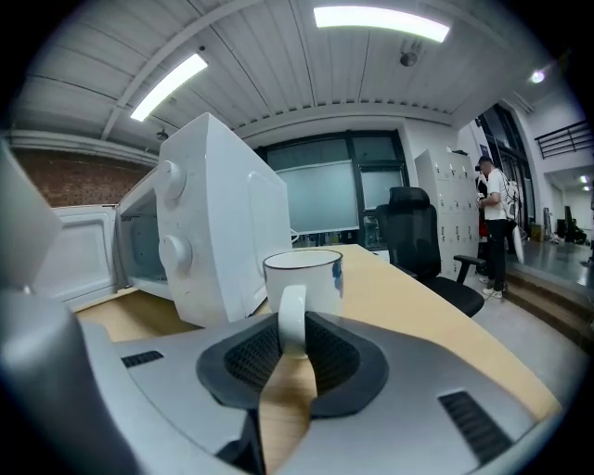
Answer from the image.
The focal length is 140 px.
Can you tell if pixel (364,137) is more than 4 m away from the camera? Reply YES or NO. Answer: NO
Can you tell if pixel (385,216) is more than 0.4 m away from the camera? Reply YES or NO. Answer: YES
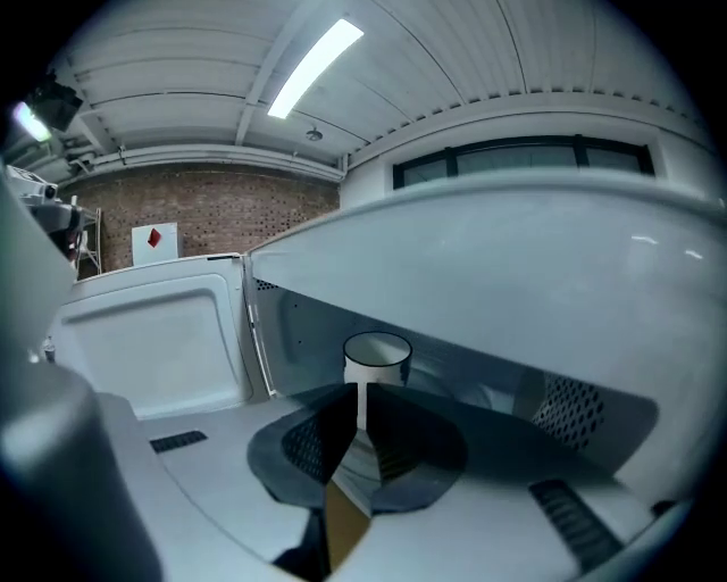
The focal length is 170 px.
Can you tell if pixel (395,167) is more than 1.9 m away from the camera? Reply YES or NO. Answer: YES
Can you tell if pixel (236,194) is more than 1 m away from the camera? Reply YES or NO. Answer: YES
